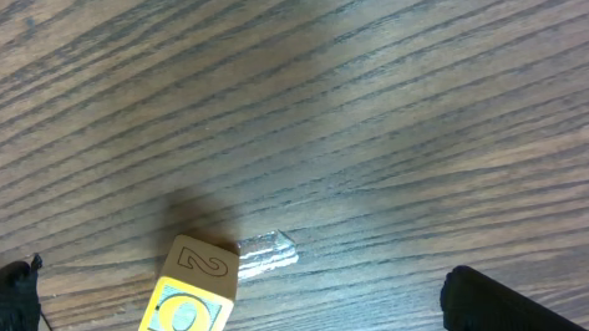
| the yellow cube at (192, 301) lateral offset from jaws (meters; count right as positive) | -0.02 |
| the yellow cube at (192, 301) along-axis offset from the fingertips (meters) | 0.04 |
